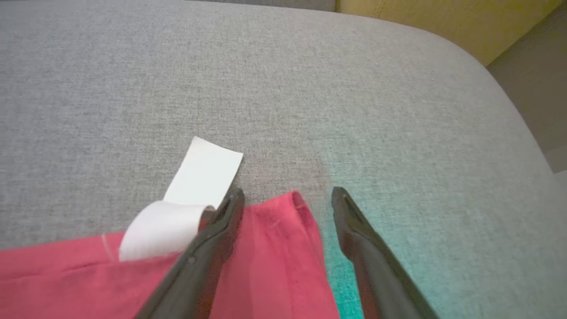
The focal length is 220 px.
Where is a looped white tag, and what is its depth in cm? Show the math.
Position in the image: (195, 185)
Endpoints: (142, 258), (223, 148)
Span in pixels = √((223 - 142)² + (258 - 148)²) = 137 px
Physical span ≈ 5.9 cm
Distance from the camera = focal length · physical span / span in pixels = 220 · 5.9 / 137 = 9.5 cm
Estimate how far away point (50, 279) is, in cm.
7.3
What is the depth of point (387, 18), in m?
0.30
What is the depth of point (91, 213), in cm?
8.9
